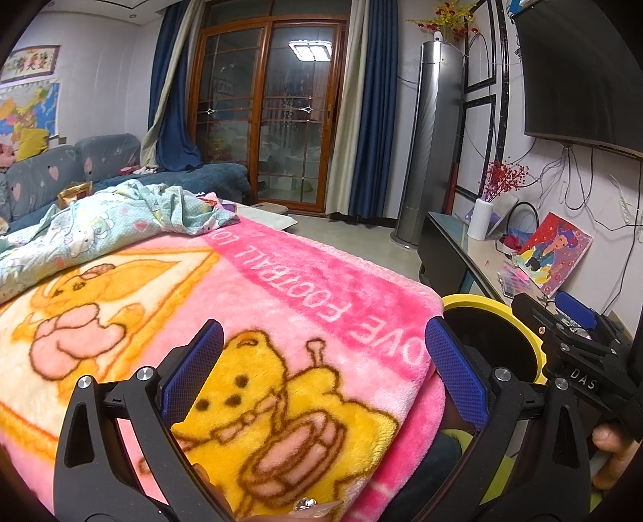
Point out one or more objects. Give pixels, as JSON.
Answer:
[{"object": "clear shiny scrap", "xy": [310, 504]}]

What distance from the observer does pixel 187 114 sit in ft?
7.036

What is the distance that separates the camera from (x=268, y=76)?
2080 millimetres

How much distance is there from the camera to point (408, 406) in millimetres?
199

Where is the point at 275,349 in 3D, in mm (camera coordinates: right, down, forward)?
(-48, 99, 247)

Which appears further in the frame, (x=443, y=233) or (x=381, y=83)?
(x=381, y=83)

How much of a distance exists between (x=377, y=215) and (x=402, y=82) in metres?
1.320

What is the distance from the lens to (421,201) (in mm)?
1818

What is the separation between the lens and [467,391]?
6.5 cm

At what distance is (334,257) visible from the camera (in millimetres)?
453

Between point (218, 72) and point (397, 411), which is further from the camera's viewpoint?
point (218, 72)

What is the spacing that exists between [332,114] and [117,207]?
222.0 centimetres

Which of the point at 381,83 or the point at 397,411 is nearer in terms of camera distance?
the point at 397,411

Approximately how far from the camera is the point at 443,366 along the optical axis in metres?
0.087

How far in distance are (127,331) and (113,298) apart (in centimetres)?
8.7

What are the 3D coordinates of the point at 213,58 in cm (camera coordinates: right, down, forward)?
(-121.1, -222.8, 193.3)

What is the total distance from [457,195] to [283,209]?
1429mm

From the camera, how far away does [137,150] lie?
2.149 m
